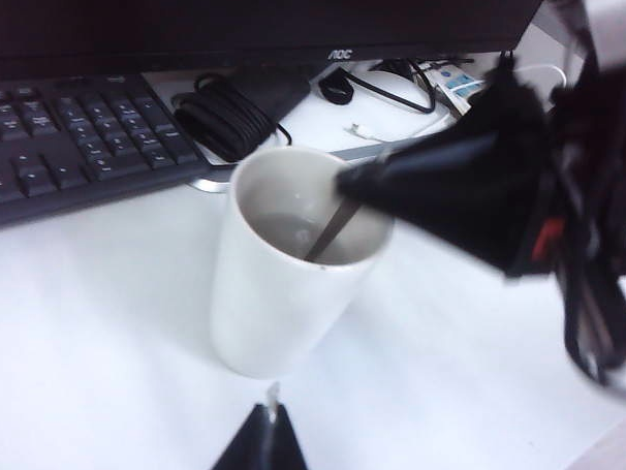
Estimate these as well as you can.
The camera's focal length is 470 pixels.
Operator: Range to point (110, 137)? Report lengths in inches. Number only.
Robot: 13.8
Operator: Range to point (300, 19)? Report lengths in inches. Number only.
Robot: 14.1
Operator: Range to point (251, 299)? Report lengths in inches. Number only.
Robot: 8.6
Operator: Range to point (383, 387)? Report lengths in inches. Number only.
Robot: 12.2
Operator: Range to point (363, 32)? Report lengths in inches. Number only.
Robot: 15.9
